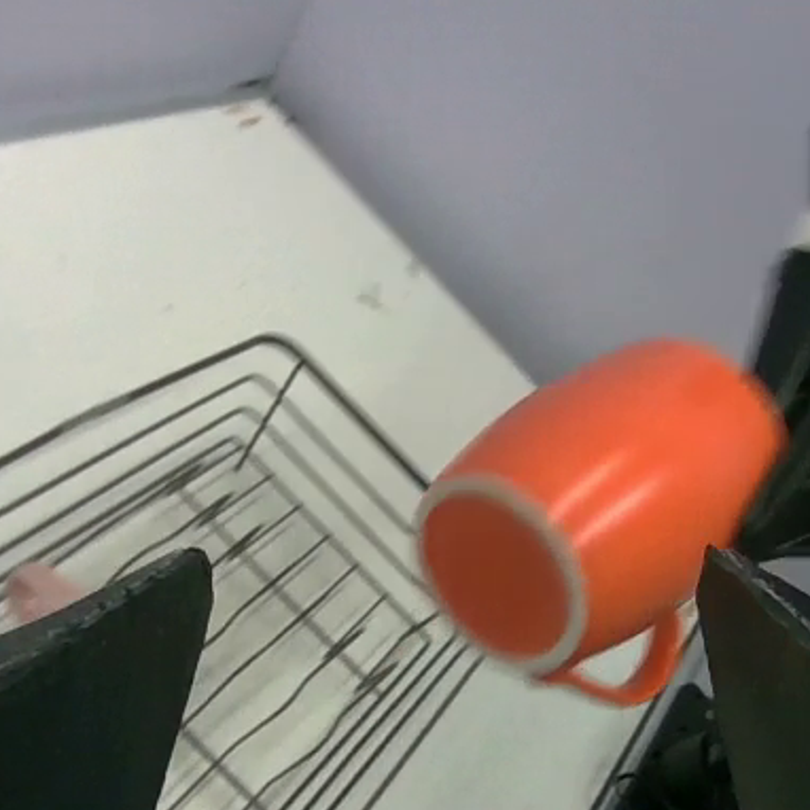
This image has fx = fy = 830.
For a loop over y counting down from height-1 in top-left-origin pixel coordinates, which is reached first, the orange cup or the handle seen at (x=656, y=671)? the handle
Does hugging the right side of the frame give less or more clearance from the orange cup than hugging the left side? less
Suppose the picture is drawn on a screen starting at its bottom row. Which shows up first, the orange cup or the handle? the handle
